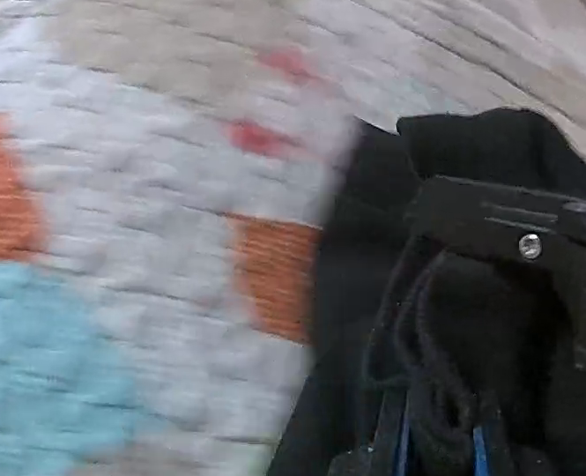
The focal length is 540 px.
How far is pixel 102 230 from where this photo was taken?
0.199 m

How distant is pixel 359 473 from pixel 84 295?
0.438ft

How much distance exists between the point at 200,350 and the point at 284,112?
0.120m

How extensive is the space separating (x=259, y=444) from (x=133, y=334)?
59 mm

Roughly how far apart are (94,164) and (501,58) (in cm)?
28.2

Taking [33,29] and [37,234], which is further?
[33,29]

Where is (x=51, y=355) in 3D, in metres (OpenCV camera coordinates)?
(-0.086, 0.038, 0.172)

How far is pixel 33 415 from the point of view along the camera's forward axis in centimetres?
16.1

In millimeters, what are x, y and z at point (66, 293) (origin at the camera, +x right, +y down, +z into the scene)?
(-83, 18, 184)

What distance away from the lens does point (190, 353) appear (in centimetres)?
19.2

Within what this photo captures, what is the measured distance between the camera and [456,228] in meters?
0.096

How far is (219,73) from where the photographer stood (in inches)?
9.79

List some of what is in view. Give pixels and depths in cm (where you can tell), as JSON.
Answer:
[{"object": "black pants", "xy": [490, 323]}, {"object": "quilted bedspread", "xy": [32, 165], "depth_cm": 19.9}]

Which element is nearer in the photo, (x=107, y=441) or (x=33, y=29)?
(x=107, y=441)

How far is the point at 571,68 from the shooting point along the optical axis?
0.373 metres

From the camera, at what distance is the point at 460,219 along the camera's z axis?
0.095 metres

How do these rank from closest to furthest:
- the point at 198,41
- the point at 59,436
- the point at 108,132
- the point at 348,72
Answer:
1. the point at 59,436
2. the point at 108,132
3. the point at 198,41
4. the point at 348,72

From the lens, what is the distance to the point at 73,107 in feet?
0.706
